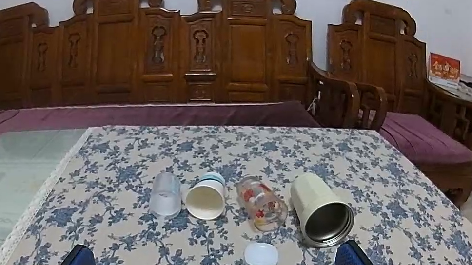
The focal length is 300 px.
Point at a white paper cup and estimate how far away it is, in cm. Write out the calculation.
Location: (204, 200)
Opposite edges: (187, 195), (225, 196)
Size in pixels = √((225 − 187)² + (196 − 195)²) = 38 px
Physical size ≈ 6.8 cm
Depth = focal length × physical size ÷ size in pixels = 300 × 6.8 ÷ 38 = 53.7 cm
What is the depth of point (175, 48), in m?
1.48
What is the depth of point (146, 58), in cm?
148.8
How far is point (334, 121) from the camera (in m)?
1.17
